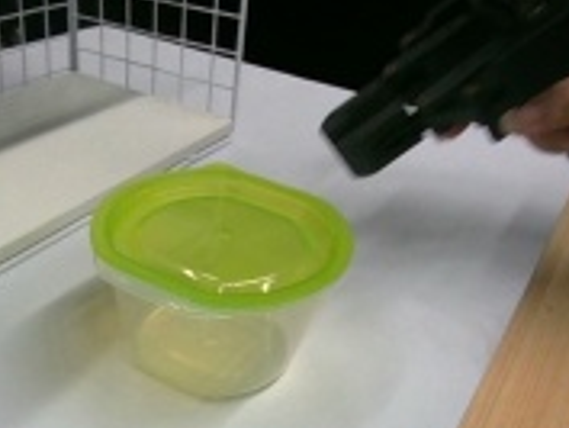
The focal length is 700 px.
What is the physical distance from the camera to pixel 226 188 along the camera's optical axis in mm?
317

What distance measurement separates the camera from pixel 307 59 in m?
0.80

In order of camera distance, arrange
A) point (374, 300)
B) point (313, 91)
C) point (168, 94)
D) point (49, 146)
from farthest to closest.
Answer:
point (313, 91) > point (168, 94) > point (49, 146) > point (374, 300)

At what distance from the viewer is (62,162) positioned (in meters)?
0.42

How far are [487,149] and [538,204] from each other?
93 millimetres

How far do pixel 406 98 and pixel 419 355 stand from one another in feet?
0.41

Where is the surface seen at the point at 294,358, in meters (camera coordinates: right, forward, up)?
(0.004, 0.314, -0.065)

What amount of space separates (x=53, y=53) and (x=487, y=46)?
15.98 inches

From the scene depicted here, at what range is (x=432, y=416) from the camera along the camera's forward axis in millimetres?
295

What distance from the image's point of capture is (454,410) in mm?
301

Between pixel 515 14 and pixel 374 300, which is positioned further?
pixel 374 300

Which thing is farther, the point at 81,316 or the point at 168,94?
the point at 168,94

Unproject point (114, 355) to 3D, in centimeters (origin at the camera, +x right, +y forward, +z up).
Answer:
(-7.5, 29.7, -6.2)

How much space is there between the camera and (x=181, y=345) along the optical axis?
270 millimetres

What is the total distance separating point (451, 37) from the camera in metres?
0.36

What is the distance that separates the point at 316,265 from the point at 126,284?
7.4 centimetres

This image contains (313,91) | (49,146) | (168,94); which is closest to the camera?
(49,146)

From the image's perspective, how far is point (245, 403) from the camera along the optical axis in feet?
0.93

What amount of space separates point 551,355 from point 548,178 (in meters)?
0.19

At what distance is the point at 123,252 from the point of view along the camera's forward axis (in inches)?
10.27

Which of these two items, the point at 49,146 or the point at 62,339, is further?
the point at 49,146

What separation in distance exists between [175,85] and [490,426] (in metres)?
0.39

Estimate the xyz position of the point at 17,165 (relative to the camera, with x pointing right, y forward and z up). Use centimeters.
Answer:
(-16.1, 40.7, 2.9)
